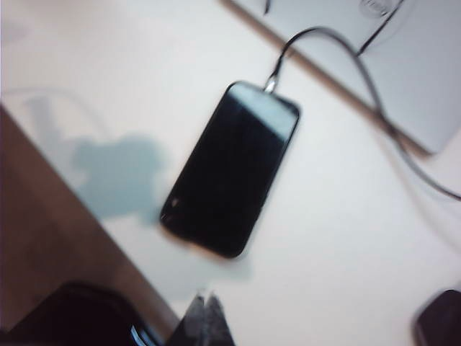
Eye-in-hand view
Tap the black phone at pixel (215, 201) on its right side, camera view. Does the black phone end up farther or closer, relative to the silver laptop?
Farther.

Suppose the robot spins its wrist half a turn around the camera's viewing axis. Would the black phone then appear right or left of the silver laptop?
Right.

